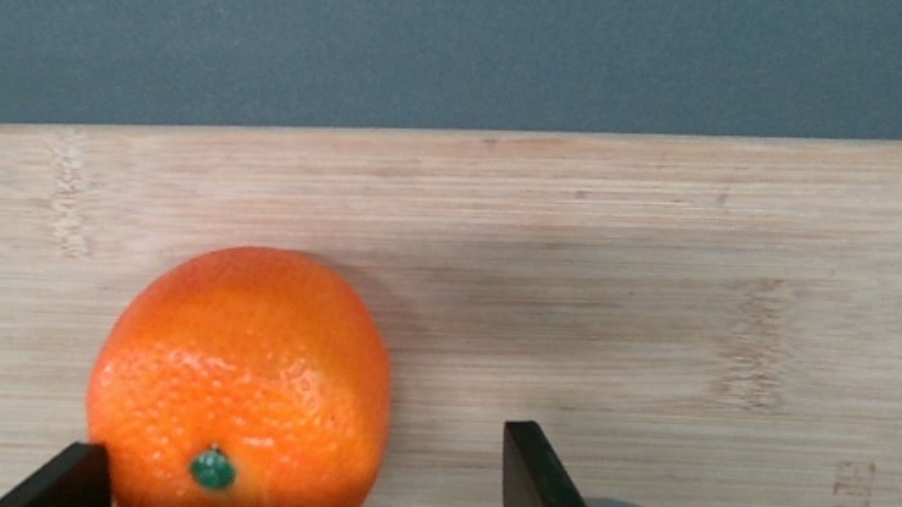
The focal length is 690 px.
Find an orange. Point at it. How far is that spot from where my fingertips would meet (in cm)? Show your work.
Where the fingertips would meet: at (307, 467), depth ≈ 16.4 cm
Orange: at (242, 386), depth ≈ 13.3 cm
Ahead = object depth − fingertip depth = 13.3 − 16.4 = -3.1 cm
Right of the fingertips ≈ -1.1 cm
Down from the fingertips ≈ -2.8 cm
Distance = √(ahead² + right² + down²) = √((-3.1)² + (-1.1)² + (-2.8)²) = 4.3 cm
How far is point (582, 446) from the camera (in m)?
0.186
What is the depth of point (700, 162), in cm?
17.1
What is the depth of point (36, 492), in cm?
12.1
